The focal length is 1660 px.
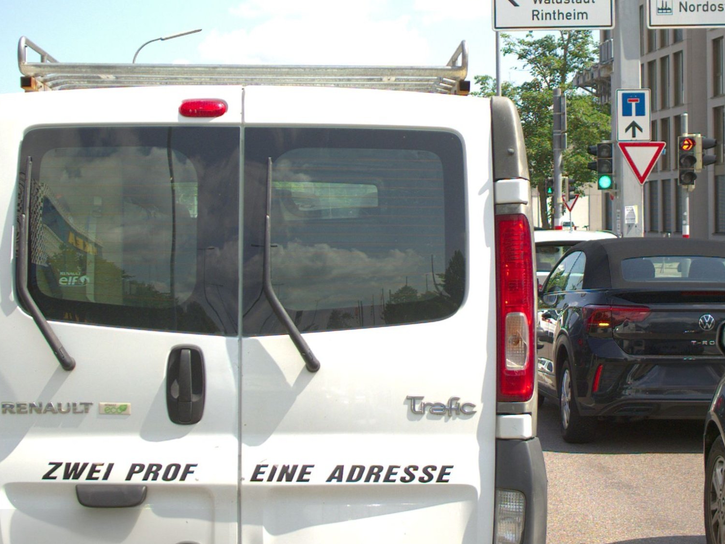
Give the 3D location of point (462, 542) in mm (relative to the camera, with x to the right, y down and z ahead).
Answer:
(296, 796, 4927)

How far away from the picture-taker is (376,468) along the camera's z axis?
4.91 meters

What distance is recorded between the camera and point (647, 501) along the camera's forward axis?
962cm

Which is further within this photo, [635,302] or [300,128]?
[635,302]

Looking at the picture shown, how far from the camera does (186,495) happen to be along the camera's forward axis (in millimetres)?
4777

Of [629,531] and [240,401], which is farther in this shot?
[629,531]

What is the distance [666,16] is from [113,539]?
24.9 m

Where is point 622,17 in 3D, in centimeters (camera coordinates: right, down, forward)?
(444, -432, 2846)

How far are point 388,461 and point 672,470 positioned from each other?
21.0 feet

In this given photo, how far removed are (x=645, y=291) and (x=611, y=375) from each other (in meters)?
0.64

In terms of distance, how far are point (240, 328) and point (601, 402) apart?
708cm

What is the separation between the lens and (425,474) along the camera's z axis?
4915 mm

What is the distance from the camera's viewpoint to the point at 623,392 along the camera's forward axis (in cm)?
1163

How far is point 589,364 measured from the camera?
11.7 m

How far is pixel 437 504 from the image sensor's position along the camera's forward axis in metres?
4.88

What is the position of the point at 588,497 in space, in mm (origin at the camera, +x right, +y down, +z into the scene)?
(1324, 1313, 9787)

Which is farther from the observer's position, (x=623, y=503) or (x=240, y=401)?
(x=623, y=503)

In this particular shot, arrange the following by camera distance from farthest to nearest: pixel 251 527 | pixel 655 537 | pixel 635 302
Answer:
pixel 635 302
pixel 655 537
pixel 251 527

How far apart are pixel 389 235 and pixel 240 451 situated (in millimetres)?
2351

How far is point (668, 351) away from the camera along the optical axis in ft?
37.6

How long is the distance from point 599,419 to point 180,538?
7.25m

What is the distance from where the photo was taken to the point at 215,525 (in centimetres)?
490

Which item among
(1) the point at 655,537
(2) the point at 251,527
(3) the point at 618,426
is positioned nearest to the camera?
(2) the point at 251,527
